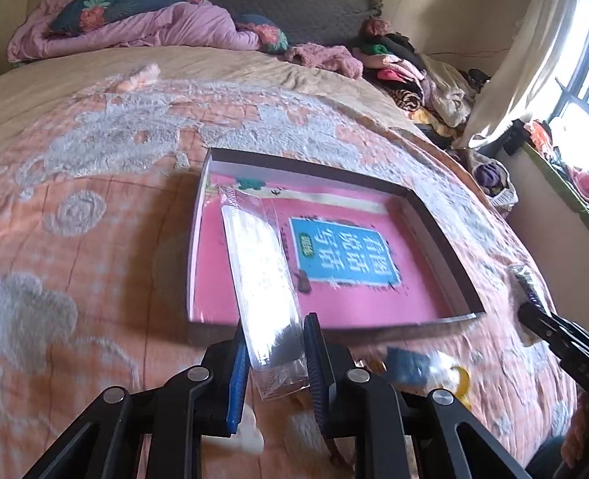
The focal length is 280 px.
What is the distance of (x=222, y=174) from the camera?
336 millimetres

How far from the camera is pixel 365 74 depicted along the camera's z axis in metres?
1.550

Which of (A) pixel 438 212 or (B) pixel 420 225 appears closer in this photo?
(B) pixel 420 225

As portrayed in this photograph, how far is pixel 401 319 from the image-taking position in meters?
0.264

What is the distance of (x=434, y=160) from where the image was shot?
687 millimetres

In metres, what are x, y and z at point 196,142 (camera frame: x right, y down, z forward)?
(-0.142, -0.143, 0.374)

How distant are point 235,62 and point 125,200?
0.926m

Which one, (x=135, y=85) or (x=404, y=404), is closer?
(x=404, y=404)

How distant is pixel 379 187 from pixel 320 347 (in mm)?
352

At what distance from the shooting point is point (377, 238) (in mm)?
340

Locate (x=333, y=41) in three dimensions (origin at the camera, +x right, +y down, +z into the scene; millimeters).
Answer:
(297, -1412, 1611)

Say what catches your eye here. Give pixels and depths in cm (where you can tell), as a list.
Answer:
- shallow open box [436,234]: 35.3 cm
- long clear plastic packet [259,266]

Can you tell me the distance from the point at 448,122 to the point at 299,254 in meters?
1.741

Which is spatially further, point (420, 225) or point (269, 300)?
point (420, 225)

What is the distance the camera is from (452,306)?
0.970 feet

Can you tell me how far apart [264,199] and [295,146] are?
0.175m

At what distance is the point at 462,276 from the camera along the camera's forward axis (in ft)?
0.983

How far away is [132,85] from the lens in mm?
487
